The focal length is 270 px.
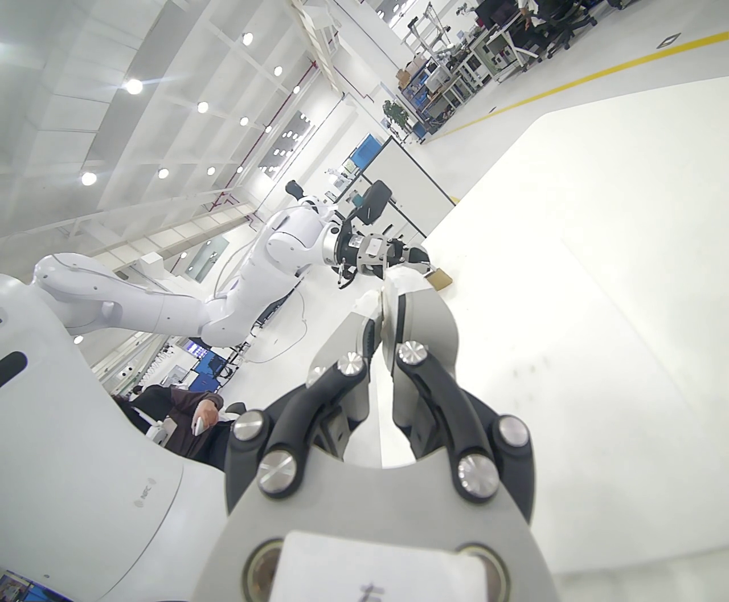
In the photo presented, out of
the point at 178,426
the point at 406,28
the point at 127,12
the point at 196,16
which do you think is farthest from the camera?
the point at 406,28

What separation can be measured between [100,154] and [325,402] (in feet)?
16.281

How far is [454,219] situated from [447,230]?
0.033 m

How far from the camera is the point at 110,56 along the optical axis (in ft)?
7.892

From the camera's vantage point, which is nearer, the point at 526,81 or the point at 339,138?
the point at 526,81

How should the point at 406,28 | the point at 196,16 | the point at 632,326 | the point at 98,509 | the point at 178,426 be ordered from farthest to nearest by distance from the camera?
the point at 406,28, the point at 196,16, the point at 178,426, the point at 98,509, the point at 632,326

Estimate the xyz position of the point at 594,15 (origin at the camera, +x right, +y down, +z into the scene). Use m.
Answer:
(2.720, -3.311, 2.982)

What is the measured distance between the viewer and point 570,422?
0.197 m

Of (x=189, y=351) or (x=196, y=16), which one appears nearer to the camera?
(x=196, y=16)

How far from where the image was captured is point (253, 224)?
631.9 centimetres

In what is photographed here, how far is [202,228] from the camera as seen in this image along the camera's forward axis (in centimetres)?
580.2

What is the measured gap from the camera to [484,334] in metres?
0.324

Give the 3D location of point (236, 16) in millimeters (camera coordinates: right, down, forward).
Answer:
(-1856, -3657, 3406)

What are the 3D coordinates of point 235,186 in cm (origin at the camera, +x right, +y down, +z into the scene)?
(-317.3, -234.0, 625.1)

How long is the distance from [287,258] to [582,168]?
0.471 m

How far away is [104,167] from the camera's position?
336.6cm

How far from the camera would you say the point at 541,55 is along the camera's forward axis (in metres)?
3.431

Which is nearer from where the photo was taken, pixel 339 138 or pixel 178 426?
pixel 178 426

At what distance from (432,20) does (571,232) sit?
6934 mm

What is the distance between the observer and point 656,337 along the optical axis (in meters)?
0.184

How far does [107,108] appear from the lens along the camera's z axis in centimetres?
281.1

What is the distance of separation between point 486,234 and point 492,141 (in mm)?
3168

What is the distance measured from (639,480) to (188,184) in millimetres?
6863
